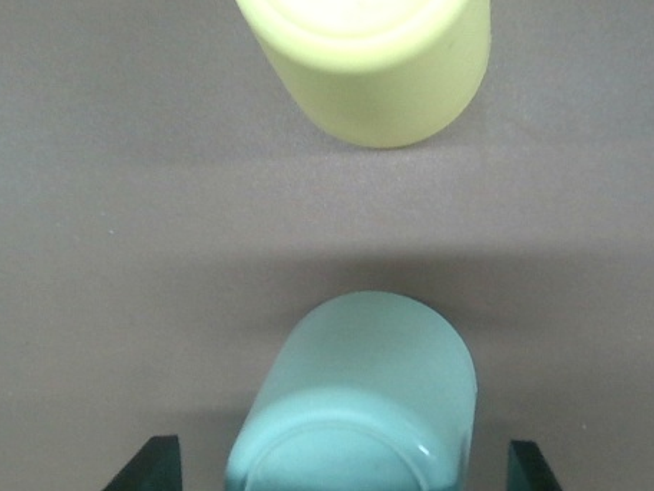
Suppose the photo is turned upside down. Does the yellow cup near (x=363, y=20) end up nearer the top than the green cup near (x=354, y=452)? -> no
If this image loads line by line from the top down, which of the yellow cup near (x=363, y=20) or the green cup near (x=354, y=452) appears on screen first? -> the yellow cup
